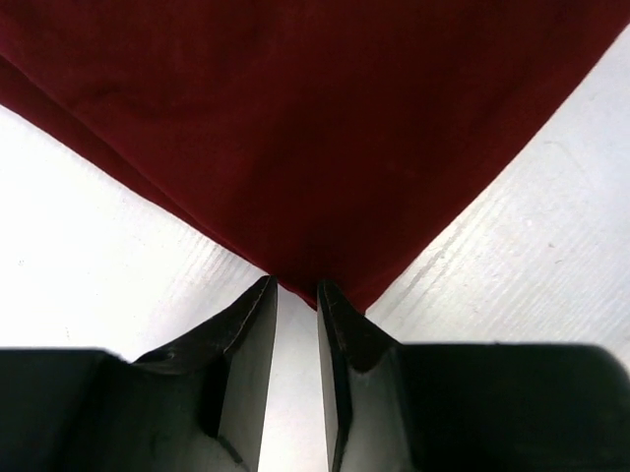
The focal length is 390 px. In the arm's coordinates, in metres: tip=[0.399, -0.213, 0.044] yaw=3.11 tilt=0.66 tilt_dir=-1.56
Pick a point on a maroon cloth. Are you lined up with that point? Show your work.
Maroon cloth: pixel (320, 133)
Going straight down, the gripper lands at: (298, 276)
Gap right in the picture ≈ 0.008 m
Gap up in the picture ≈ 0.057 m
Picture right, in the arm's axes = (cos(yaw), sin(yaw)) = (cos(3.11), sin(3.11)) = (-1.000, 0.032)
Picture up, in the arm's axes = (-sin(yaw), cos(yaw)) = (-0.032, -1.000)
Move = gap right × picture right + gap up × picture up = 0.008 × (-1.000, 0.032) + 0.057 × (-0.032, -1.000) = (-0.010, -0.057) m
Goal = tip + move = (0.399, -0.213) + (-0.010, -0.057) = (0.389, -0.270) m
Distance to move = √((-0.010)² + (-0.057)²) = 0.058 m
Lined up (within 0.02 m)? 0.058 ≥ 0.02, so no
